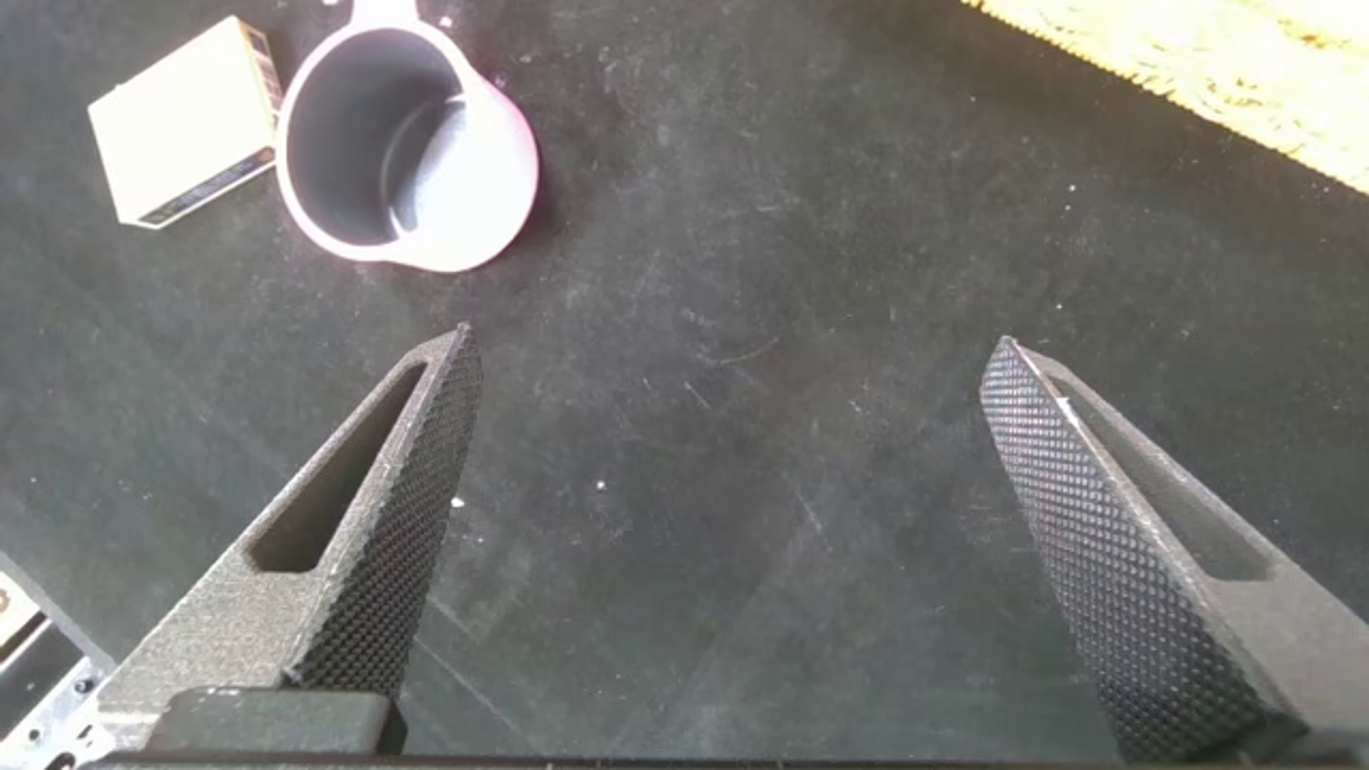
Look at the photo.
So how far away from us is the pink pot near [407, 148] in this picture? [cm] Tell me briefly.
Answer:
The depth of the pink pot near [407, 148] is 30.8 centimetres.
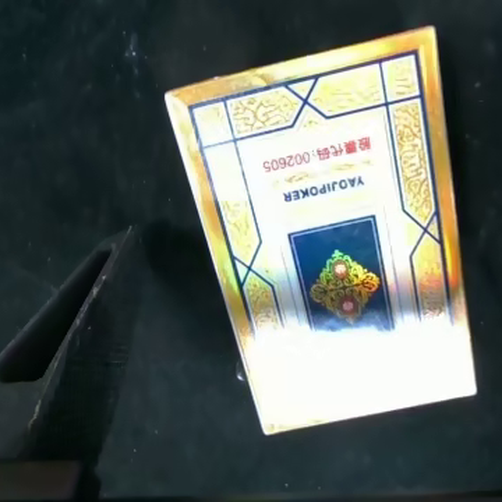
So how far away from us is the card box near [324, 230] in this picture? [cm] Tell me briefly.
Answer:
The depth of the card box near [324, 230] is 11.2 centimetres.
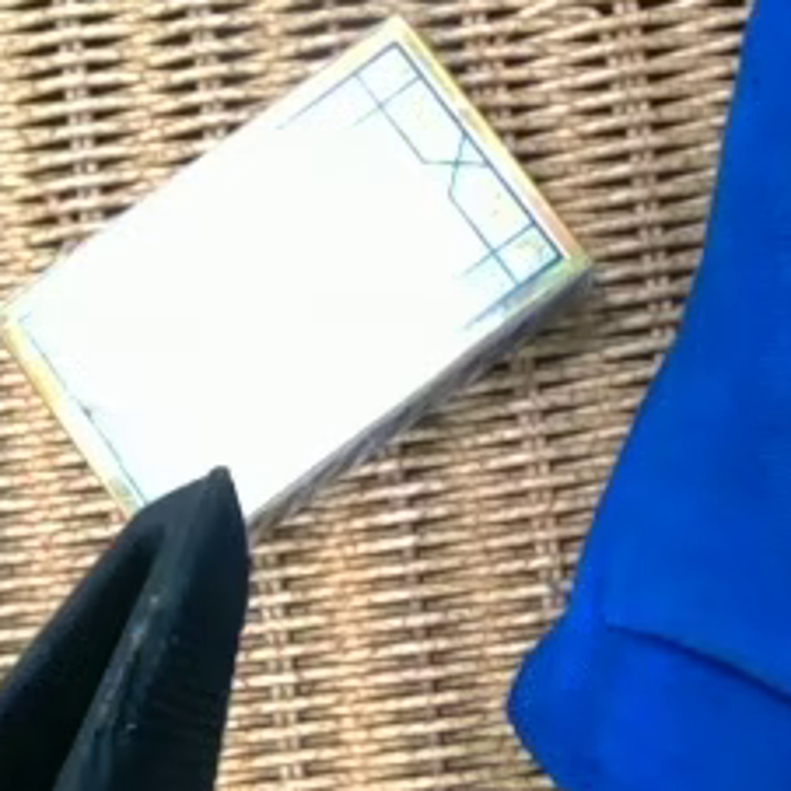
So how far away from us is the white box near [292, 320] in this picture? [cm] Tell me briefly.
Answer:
The depth of the white box near [292, 320] is 21.2 centimetres.
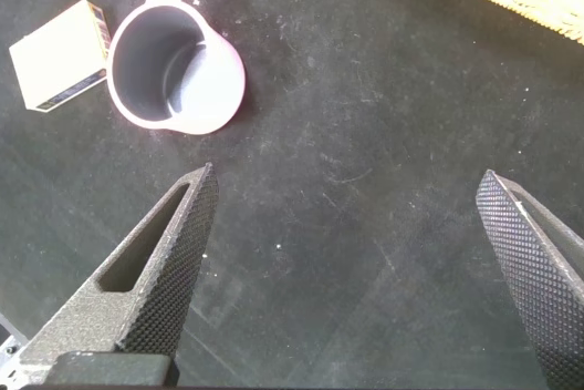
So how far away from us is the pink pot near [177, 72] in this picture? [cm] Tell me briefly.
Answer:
The depth of the pink pot near [177, 72] is 30.3 centimetres.
